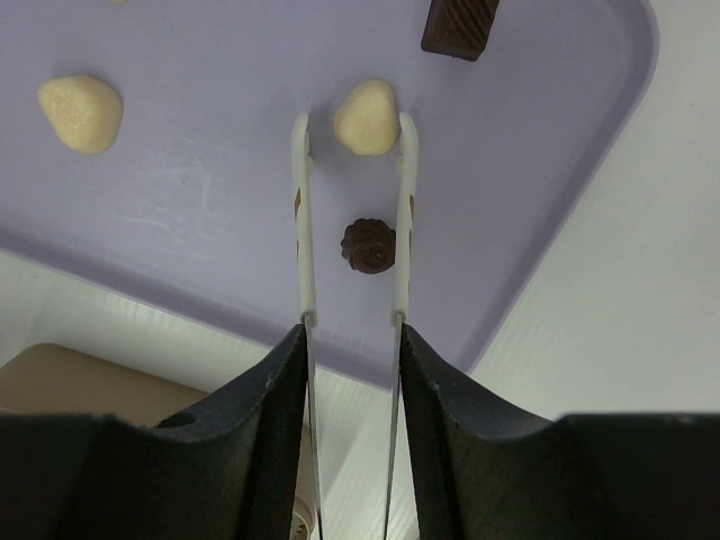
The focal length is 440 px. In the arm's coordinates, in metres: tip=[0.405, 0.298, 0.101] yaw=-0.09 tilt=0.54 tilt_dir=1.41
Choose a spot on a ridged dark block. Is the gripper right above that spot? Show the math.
Ridged dark block: pixel (459, 25)
Spot straight below the gripper: (346, 262)
Offset right in the image ≈ 0.048 m
Offset up in the image ≈ 0.105 m
Image right, in the arm's axes = (cos(yaw), sin(yaw)) = (cos(-0.09), sin(-0.09)) = (0.996, -0.090)
Image up, in the arm's axes = (-sin(yaw), cos(yaw)) = (0.090, 0.996)
Move = offset right × image right + offset up × image up = 0.048 × (0.996, -0.090) + 0.105 × (0.090, 0.996) = (0.057, 0.100) m
Goal = tip + move = (0.405, 0.298) + (0.057, 0.100) = (0.462, 0.398) m
Length of the move = √(0.057² + 0.100²) = 0.115 m
Lined up (within 0.02 m)? 0.115 ≥ 0.02, so no
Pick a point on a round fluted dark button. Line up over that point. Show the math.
Round fluted dark button: pixel (369, 245)
Spot straight below the gripper: (346, 262)
Offset right in the image ≈ 0.011 m
Offset up in the image ≈ 0.011 m
Image right, in the arm's axes = (cos(yaw), sin(yaw)) = (cos(-0.09), sin(-0.09)) = (0.996, -0.090)
Image up, in the arm's axes = (-sin(yaw), cos(yaw)) = (0.090, 0.996)
Move = offset right × image right + offset up × image up = 0.011 × (0.996, -0.090) + 0.011 × (0.090, 0.996) = (0.012, 0.010) m
Goal = tip + move = (0.405, 0.298) + (0.012, 0.010) = (0.417, 0.308) m
Length of the move = √(0.012² + 0.010²) = 0.016 m
Lined up to begin with (within 0.02 m)? 0.016 < 0.02, so yes
